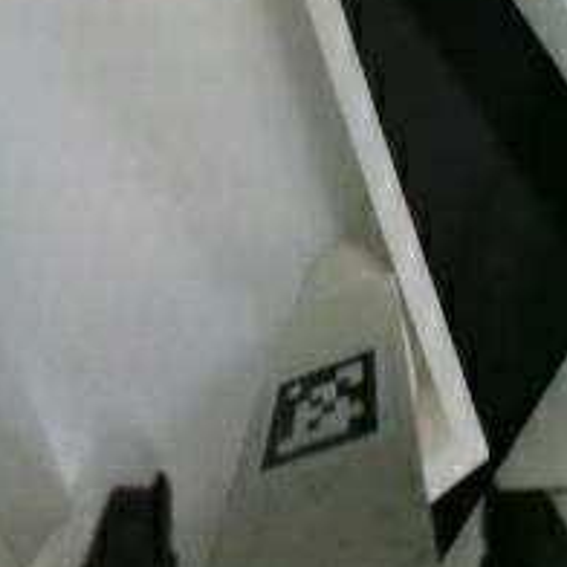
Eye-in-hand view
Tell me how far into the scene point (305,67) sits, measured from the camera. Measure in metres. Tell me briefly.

The range from the camera to point (305,67) is 0.131 metres.

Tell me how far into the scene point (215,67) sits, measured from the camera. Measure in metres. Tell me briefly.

The range from the camera to point (215,67) is 0.135 metres.

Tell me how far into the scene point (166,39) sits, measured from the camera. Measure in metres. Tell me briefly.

The range from the camera to point (166,39) is 0.136 metres.

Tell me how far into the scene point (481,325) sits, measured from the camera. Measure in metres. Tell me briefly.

The range from the camera to point (481,325) is 0.136 metres.

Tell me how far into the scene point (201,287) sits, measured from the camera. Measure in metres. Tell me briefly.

The range from the camera to point (201,287) is 0.147 metres.

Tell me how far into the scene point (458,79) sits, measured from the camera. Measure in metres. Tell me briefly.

The range from the camera to point (458,79) is 0.126 metres.

